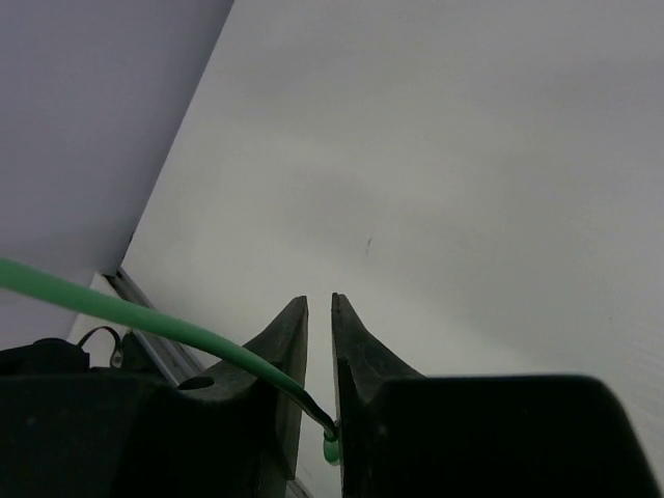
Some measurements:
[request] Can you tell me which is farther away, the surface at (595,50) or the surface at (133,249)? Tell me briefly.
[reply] That's the surface at (133,249).
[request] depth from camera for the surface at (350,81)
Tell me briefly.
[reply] 38.9 centimeters from the camera.
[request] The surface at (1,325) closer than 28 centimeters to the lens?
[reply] Nope
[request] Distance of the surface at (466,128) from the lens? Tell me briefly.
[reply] About 29.5 centimeters from the camera.
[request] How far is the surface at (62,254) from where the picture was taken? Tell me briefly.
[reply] It's 63.3 centimeters away.
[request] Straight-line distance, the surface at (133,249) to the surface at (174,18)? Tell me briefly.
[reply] I get 36.4 centimeters.
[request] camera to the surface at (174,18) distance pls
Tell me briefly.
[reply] Estimated at 63.0 centimeters.
